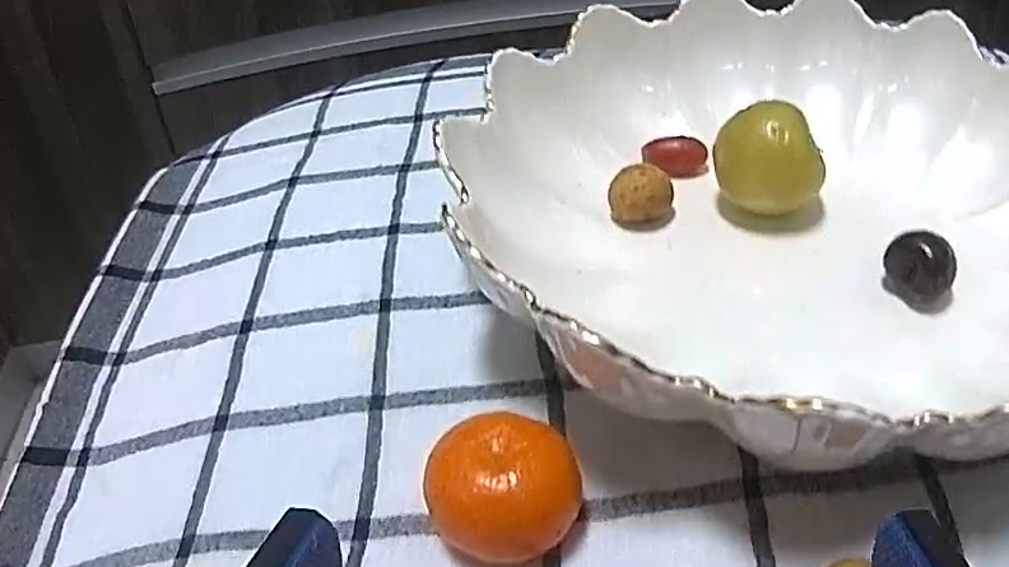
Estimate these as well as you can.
Operator: Starting your eye at the small brown fruit near (642,195) in the image and moving it to the dark cherry near (919,268), does your gaze move right or left?
Robot: Right
Operator: To close the gap between the dark cherry near (919,268) and the small brown fruit near (642,195) by moving only the dark cherry near (919,268), which way should the arm slide it in the image, left or right?
Robot: Left
Operator: If you pull the green fruit near (766,159) toward the centre of the photo, on which side of it are you, left or right?
Robot: Left
